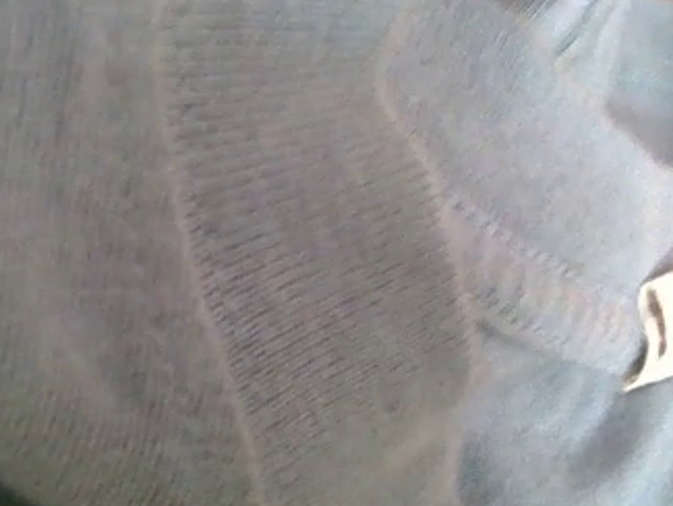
I want to know how far the spot at pixel (290,291) is from the camera. In millimeters, please. No need to be exact. Reply in plain English.
Depth: 88 millimeters.
Could you work out the distance between the spot at pixel (46,312) and the spot at pixel (253,158), in millimeters? No need to be exact. Reply in plain English.
Straight line: 27 millimeters.
Need depth of the spot at pixel (63,297) from the camera. In millimeters, please. No need to be exact. Reply in plain English.
About 72 millimeters.
Please give distance of the spot at pixel (290,291) from the spot at pixel (150,129). In millimeters, please. No need to be exact. Reply in plain English.
Estimated: 23 millimeters.
